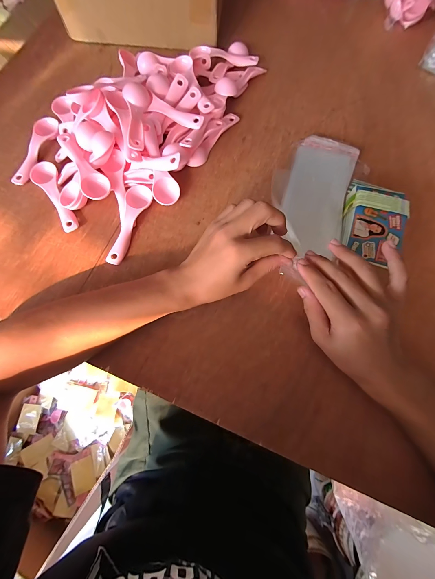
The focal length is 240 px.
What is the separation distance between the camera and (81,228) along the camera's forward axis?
329mm

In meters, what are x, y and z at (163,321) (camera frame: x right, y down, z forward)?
(-0.067, 0.040, 0.293)

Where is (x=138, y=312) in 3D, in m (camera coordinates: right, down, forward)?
(-0.087, 0.025, 0.260)

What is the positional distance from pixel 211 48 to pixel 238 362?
0.518 meters

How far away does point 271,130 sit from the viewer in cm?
37.2

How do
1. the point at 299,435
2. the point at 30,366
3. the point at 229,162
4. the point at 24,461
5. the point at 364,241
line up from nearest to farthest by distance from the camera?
the point at 30,366 → the point at 299,435 → the point at 364,241 → the point at 229,162 → the point at 24,461

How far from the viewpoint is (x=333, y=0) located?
46.4 cm

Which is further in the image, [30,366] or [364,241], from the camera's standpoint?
[364,241]

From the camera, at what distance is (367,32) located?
435 millimetres

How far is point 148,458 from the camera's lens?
1.366 feet

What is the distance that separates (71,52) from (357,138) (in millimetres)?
518

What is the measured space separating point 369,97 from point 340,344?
42.4 centimetres

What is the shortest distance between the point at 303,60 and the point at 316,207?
295 mm

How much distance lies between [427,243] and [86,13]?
0.650 meters

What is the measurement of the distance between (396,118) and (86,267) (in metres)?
0.524

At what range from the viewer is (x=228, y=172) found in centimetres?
35.2

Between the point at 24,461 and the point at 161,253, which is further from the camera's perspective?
the point at 24,461

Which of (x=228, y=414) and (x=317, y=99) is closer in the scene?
(x=228, y=414)

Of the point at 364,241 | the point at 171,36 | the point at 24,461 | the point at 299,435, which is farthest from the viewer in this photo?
the point at 24,461

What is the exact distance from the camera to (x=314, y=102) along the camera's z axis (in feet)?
1.271

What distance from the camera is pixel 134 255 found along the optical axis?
316 millimetres

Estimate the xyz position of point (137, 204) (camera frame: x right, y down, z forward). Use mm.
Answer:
(-108, -115, 320)

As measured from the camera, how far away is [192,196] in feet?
1.110
